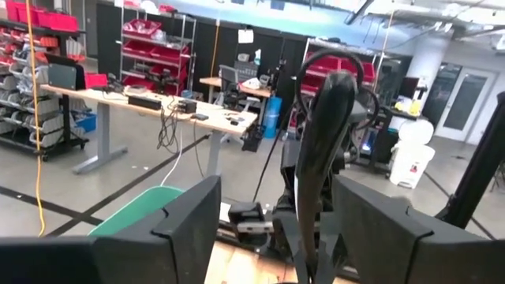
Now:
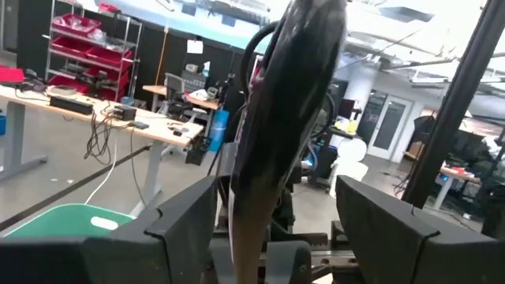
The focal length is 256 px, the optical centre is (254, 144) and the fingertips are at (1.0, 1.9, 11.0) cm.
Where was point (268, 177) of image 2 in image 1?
[317, 167]
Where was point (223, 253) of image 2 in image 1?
[290, 220]
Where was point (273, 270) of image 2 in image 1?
[325, 232]
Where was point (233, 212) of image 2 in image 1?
[297, 193]
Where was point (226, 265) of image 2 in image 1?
[292, 229]
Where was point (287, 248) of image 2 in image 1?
[335, 217]
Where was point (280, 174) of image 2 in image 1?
[324, 165]
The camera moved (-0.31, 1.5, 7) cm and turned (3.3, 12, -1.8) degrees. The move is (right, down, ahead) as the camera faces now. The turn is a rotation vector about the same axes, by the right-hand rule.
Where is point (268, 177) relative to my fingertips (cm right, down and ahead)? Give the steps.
In image 1: (317, 167)
Lens distortion: small
Without the rotation = (317, 167) rotated by (-3.3, -12, 1.8) degrees = (261, 182)
Disparity in x = 261 - 268 = -7 px, too small to triangulate
Depth by eye ≈ 9.2 cm
Right of the camera = (x - centre x) · depth / focal length = (268 - 254) · 9.2 / 256 = 0.5 cm
Down from the camera = (y - centre y) · depth / focal length = (177 - 144) · 9.2 / 256 = 1.2 cm
From the fingertips = (right, down, depth) - fingertips = (0.5, 1.2, 9.2) - (1.0, 1.9, 11.0) = (-0.5, -0.7, -1.8) cm
Between the fingers? maybe
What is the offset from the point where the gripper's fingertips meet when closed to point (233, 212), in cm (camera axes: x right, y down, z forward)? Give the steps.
In image 1: (297, 193)
Lens distortion: small
Without the rotation = (297, 193) rotated by (-3.3, -12, 1.8) degrees = (241, 208)
Disparity in x = 241 - 233 = 8 px, too small to triangulate
Depth by eye ≈ 10.4 cm
Right of the camera = (x - centre x) · depth / focal length = (233 - 254) · 10.4 / 256 = -0.9 cm
Down from the camera = (y - centre y) · depth / focal length = (212 - 144) · 10.4 / 256 = 2.8 cm
From the fingertips = (right, down, depth) - fingertips = (-0.9, 2.8, 10.4) - (1.0, 1.9, 11.0) = (-1.9, 0.9, -0.6) cm
Between the fingers? yes
